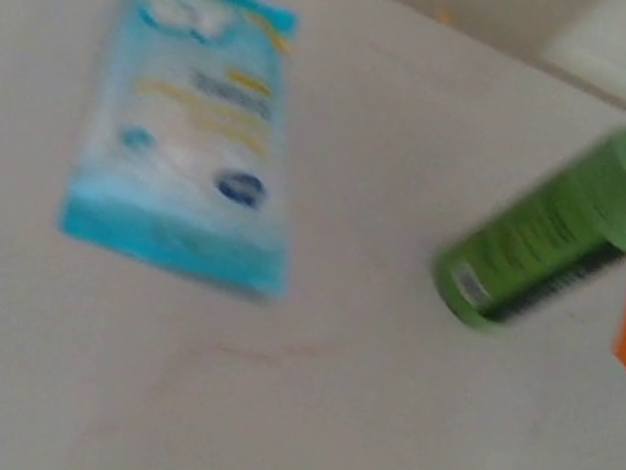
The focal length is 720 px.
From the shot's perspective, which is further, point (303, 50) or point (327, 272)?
point (303, 50)

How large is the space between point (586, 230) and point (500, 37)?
301 mm

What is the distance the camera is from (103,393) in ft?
0.78

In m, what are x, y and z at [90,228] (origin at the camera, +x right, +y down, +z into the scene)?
(-0.085, -0.003, 0.268)

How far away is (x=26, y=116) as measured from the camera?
279 mm

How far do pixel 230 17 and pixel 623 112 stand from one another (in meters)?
0.41

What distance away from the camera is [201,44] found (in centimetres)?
34.4

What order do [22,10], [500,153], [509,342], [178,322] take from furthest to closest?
[500,153]
[509,342]
[22,10]
[178,322]

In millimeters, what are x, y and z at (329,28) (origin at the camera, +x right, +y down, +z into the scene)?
(8, -123, 446)

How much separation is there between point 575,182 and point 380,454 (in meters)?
0.14

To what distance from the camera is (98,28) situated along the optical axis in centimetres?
32.8

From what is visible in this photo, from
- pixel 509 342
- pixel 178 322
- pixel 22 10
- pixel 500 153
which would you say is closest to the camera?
pixel 178 322

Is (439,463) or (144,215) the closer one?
(144,215)

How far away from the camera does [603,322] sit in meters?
0.46

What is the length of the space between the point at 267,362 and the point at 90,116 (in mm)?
125

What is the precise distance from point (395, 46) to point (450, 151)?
0.08 meters

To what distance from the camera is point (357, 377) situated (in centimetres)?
31.2

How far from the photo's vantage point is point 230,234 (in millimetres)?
302

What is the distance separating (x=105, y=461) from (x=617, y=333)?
34.2cm

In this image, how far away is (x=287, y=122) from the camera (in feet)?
1.23

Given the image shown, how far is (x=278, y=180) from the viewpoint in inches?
13.00

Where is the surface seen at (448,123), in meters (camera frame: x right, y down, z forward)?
(0.083, -0.068, 0.471)

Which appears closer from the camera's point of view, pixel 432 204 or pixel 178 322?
pixel 178 322
